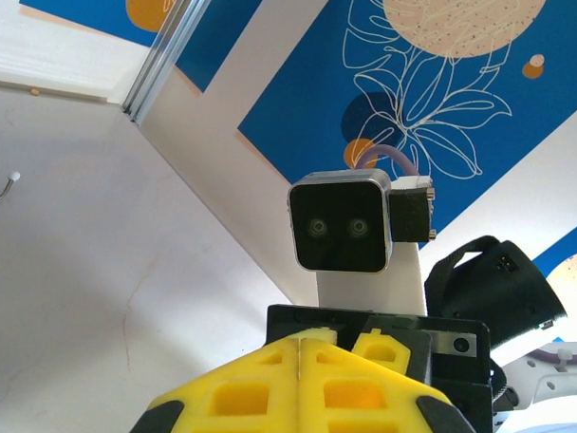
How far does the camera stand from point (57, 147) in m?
0.576

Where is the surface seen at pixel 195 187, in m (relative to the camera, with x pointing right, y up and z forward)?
(-0.203, 0.063, 0.823)

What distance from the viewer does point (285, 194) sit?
2.410ft

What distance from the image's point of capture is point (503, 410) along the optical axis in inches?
10.02

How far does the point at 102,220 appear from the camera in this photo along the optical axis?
526mm

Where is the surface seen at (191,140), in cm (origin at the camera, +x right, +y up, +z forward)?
(-21.1, 16.6, 81.5)

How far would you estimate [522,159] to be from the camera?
0.562 metres

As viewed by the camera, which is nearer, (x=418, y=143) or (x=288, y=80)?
(x=418, y=143)

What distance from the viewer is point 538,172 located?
21.88 inches

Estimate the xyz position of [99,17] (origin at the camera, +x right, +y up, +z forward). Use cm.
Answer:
(-33.4, 35.1, 66.0)

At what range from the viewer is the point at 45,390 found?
1.092ft

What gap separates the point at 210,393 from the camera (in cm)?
6.6

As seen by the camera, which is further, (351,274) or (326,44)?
(326,44)

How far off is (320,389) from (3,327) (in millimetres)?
400

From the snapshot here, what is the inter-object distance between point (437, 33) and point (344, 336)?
592mm

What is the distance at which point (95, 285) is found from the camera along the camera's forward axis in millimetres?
442

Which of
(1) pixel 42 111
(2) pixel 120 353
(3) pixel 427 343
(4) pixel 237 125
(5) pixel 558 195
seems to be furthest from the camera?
(4) pixel 237 125

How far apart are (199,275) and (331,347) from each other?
1.665 feet

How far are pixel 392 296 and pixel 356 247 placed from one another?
0.107 ft

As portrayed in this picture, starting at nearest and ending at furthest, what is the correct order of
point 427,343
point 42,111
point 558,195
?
1. point 427,343
2. point 558,195
3. point 42,111

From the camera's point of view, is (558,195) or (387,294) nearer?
(387,294)

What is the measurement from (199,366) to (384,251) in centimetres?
36.9

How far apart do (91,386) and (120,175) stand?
0.363 m
